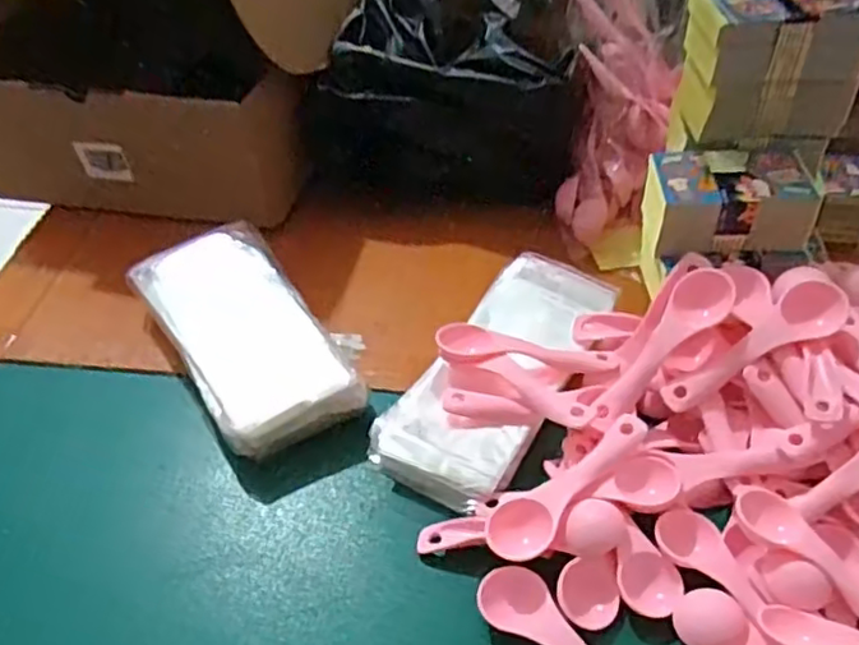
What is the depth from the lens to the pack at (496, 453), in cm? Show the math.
Edge pixels: (555, 260), (418, 495)
Actual size across the line of sight ≈ 17.3 cm
Size in pixels = √((555 - 418)² + (495 - 260)²) = 272 px
Focal length ≈ 760 px
Distance from the camera = focal length · actual size / size in pixels = 760 · 17.3 / 272 = 48.3 cm
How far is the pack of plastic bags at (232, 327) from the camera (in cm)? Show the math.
Edge pixels: (199, 234), (317, 432)
Actual size across the line of sight ≈ 15.3 cm
Size in pixels = √((317 - 199)² + (432 - 234)²) = 230 px
Distance from the camera = focal length · actual size / size in pixels = 760 · 15.3 / 230 = 50.6 cm
